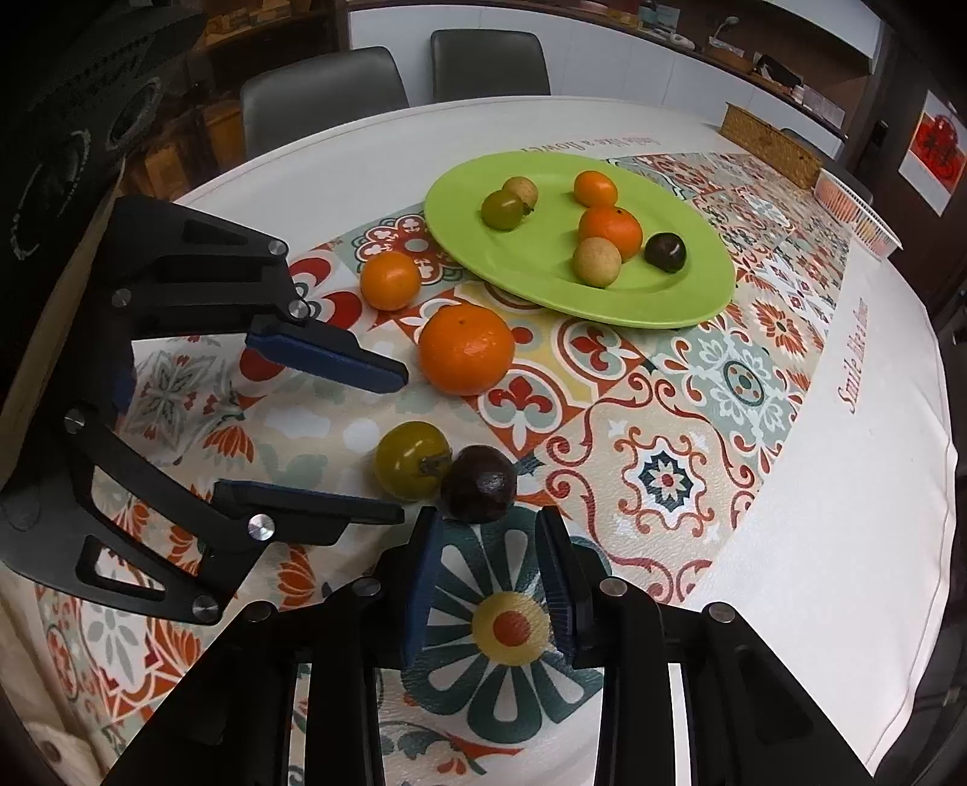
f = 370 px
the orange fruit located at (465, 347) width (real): 39 millimetres.
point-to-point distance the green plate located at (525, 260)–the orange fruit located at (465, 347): 98 millimetres.
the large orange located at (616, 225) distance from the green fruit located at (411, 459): 177 millimetres.
